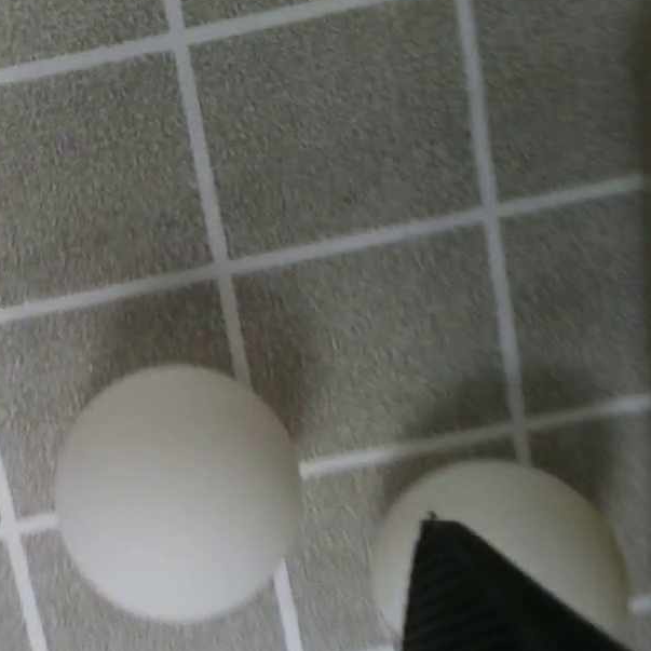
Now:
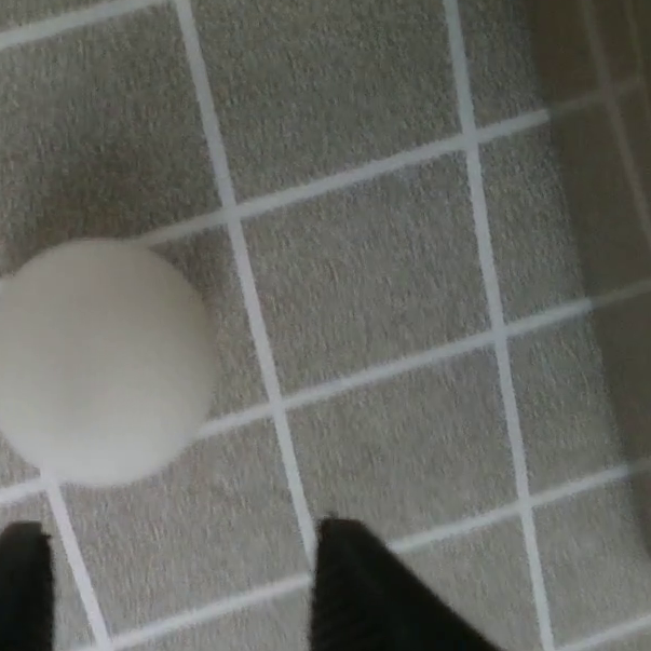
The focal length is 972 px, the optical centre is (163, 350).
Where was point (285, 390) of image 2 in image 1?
hidden
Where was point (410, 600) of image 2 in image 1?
on the gripper
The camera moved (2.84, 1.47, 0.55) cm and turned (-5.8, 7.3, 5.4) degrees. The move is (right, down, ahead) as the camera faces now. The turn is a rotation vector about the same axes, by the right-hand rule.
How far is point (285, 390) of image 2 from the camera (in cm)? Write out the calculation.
In image 1: hidden, so can't triangulate
Depth ≈ 19.2 cm
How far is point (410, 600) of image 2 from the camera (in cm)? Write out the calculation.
In image 1: it moves with the camera, so can't triangulate
Depth ≈ 9.4 cm
